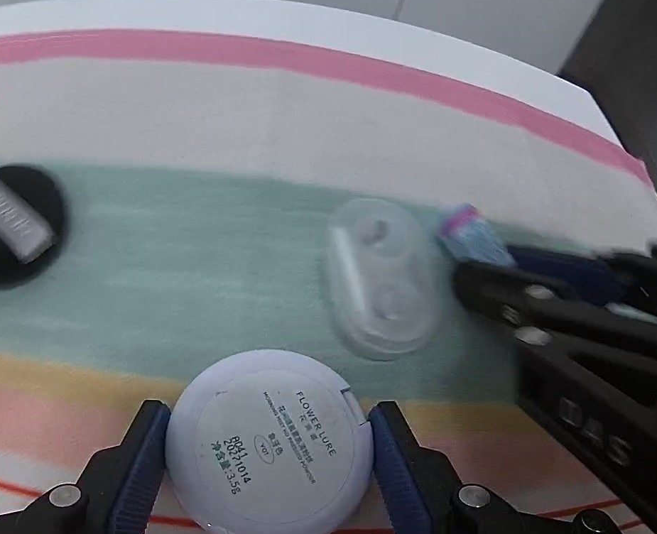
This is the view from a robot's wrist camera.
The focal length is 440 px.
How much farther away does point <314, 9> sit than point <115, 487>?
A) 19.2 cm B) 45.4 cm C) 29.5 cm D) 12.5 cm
A) 19.2 cm

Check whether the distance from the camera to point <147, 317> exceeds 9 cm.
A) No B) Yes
B) Yes

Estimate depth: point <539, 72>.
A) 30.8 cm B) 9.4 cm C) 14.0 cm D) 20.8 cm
A) 30.8 cm

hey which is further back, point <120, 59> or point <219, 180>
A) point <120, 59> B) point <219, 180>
A) point <120, 59>

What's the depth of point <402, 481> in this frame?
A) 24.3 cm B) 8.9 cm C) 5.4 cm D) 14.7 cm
B) 8.9 cm

